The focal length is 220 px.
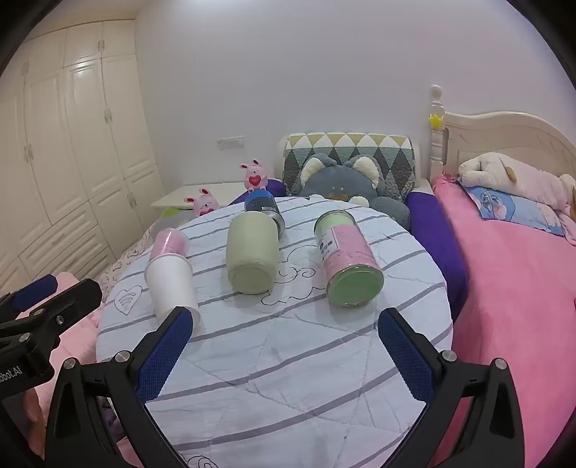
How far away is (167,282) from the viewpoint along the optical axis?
0.238m

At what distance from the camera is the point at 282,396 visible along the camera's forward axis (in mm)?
169

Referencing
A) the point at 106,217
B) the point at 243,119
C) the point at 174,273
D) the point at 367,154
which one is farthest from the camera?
the point at 106,217

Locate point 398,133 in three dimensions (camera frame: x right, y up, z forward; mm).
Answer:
(599, 592, 945)

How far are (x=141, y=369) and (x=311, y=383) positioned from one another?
6.43 inches

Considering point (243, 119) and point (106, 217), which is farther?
point (106, 217)

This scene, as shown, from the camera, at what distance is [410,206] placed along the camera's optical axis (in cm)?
76.6

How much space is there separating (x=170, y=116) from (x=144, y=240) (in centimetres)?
103.7

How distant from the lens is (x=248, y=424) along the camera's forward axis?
0.478 feet

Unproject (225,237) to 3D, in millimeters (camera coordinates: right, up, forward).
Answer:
(-115, 18, 424)

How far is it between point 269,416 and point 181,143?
192.1cm

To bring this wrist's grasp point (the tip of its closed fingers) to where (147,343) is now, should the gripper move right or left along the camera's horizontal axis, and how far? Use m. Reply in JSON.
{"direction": "left", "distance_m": 0.057}

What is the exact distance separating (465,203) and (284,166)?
2.971 feet

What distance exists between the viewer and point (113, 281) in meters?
1.063

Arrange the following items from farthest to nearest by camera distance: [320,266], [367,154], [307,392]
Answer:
[367,154], [320,266], [307,392]

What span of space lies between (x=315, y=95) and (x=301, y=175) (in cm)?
49.6

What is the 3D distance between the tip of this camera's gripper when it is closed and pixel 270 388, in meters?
0.108

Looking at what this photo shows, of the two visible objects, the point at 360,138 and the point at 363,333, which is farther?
the point at 360,138

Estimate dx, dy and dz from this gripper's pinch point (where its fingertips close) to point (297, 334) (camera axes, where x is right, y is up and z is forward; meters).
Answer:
(0.013, -0.059, 0.098)

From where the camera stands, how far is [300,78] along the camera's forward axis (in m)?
0.969

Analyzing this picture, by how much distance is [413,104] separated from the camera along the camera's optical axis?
2.665 feet

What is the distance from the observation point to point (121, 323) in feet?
0.836

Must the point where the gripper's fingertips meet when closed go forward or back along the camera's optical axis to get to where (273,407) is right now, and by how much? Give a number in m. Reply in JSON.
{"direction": "forward", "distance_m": 0.030}

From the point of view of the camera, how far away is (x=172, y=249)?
33.1cm

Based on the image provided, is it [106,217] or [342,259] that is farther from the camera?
[106,217]

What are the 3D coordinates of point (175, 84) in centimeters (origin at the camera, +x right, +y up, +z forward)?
(-84.8, 126.5, 123.6)

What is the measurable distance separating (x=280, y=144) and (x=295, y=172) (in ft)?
0.656
